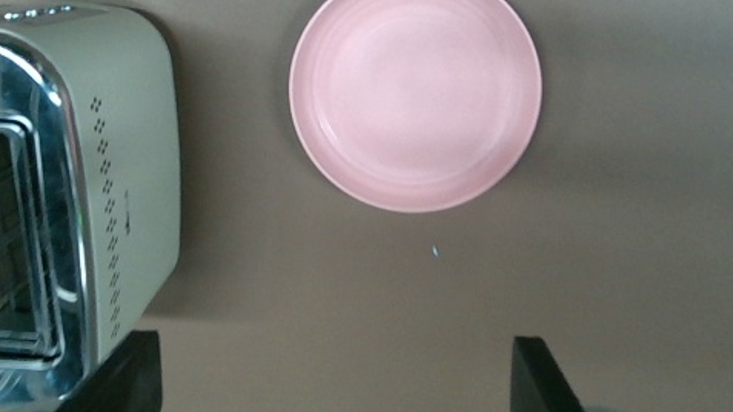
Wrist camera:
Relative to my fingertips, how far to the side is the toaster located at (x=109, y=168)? About 158 millimeters left.
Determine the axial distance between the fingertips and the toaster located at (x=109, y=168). 215 millimeters along the approach axis.
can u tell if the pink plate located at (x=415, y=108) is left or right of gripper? Right, that's it.
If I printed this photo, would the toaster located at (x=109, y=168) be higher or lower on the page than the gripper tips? The toaster located at (x=109, y=168) is higher in the photo.
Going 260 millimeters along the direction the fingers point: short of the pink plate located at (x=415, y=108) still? yes
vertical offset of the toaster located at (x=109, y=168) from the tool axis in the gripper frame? Go 28 millimeters up.
